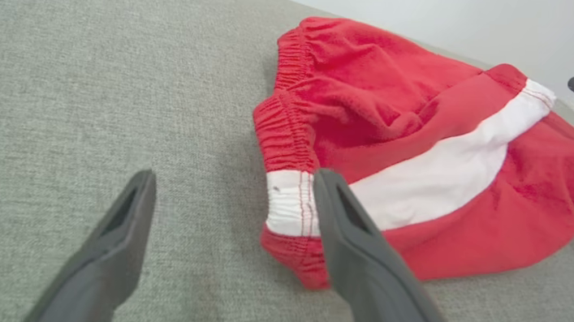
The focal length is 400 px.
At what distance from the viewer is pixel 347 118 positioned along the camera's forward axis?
201 mm

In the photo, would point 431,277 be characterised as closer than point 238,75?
Yes

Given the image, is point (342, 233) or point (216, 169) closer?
point (342, 233)

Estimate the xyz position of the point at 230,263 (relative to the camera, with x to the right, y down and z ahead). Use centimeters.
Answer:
(-2.3, 4.0, 15.7)

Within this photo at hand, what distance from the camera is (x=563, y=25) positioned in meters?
0.82

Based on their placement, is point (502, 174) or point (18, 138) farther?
point (502, 174)

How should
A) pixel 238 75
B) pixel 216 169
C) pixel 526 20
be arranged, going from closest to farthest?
pixel 216 169 → pixel 238 75 → pixel 526 20

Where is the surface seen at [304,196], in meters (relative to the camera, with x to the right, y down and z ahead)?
(0.006, 0.013, 0.149)

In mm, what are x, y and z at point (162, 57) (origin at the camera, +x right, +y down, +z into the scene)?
(-71, -59, 219)

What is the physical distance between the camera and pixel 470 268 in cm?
21.2

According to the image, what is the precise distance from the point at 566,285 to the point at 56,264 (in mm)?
276

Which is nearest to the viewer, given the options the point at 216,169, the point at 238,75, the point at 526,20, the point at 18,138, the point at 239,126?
the point at 18,138

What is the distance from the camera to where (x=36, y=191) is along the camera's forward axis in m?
0.14

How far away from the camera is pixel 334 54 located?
0.24 meters

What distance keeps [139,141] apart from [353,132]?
10.4 cm

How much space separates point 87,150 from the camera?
155 millimetres

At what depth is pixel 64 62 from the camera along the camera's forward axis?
18.1 cm

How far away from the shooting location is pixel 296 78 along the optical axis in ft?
0.76

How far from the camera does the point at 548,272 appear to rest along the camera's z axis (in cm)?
25.6

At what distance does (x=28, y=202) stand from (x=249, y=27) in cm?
21.7

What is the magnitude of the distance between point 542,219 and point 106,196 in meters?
0.23

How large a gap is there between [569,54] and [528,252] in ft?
2.75

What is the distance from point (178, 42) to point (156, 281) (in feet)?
0.51
